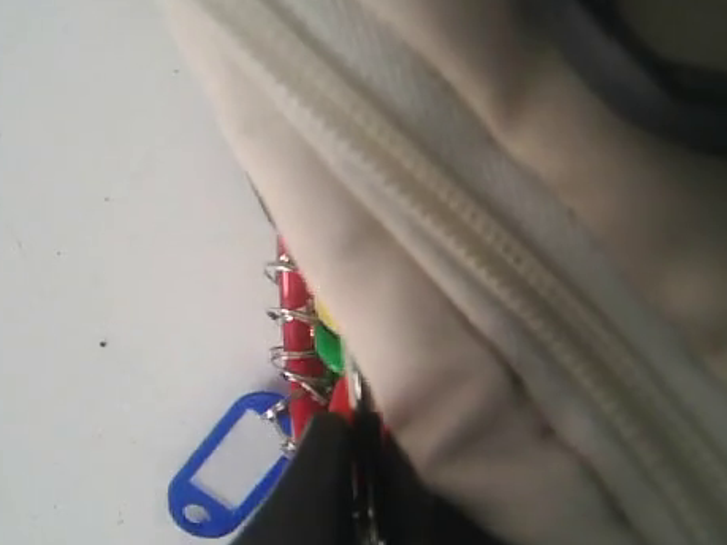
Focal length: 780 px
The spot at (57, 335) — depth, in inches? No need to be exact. About 9 in.
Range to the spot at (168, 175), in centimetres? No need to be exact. About 22 cm.
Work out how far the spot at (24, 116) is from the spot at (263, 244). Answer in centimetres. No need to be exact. About 8 cm.
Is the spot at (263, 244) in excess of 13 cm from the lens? Yes.
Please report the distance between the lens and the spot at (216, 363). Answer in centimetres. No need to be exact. About 21 cm.
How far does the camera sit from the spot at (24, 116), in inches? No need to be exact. About 9 in.
